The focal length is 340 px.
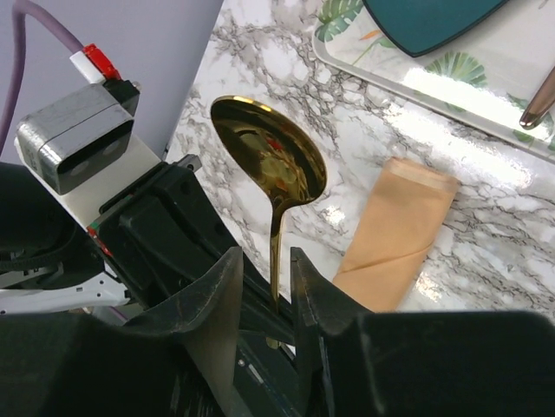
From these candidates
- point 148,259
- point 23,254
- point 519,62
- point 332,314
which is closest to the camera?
point 332,314

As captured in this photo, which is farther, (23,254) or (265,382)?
(265,382)

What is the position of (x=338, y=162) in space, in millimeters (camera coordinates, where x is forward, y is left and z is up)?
(457, -79, 65)

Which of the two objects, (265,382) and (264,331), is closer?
(264,331)

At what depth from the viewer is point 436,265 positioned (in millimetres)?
375

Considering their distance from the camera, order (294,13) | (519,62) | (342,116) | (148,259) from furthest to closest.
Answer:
(294,13) > (342,116) > (519,62) > (148,259)

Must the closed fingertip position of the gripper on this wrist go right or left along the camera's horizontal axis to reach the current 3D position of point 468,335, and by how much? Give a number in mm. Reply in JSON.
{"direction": "right", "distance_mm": 24}

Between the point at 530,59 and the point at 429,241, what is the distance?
19.6 centimetres

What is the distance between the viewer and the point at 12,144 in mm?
581

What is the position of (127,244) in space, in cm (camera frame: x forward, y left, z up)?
(18.4, 8.3, -1.9)

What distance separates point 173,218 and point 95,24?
534mm

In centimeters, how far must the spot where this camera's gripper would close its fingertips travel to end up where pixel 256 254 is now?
40.7

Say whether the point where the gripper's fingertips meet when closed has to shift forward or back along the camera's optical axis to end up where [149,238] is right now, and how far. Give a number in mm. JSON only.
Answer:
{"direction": "forward", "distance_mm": 29}

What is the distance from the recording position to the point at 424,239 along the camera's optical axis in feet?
1.197

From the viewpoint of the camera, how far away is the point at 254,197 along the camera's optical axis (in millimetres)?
557

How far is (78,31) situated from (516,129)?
2.081 feet

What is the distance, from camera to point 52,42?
532 mm

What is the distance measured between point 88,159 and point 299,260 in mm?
109

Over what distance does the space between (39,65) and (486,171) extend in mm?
658

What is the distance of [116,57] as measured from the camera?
60.4 cm

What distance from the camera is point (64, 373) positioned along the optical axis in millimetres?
32

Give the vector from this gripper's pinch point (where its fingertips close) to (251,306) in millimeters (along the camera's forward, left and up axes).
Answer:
(49, 11, -36)

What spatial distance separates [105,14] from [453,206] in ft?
1.979

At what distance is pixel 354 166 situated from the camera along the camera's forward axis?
0.443 metres

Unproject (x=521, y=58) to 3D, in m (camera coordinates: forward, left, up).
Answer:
(0.321, -0.231, 0.145)

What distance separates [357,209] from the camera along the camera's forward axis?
17.26 inches

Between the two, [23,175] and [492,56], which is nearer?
[23,175]
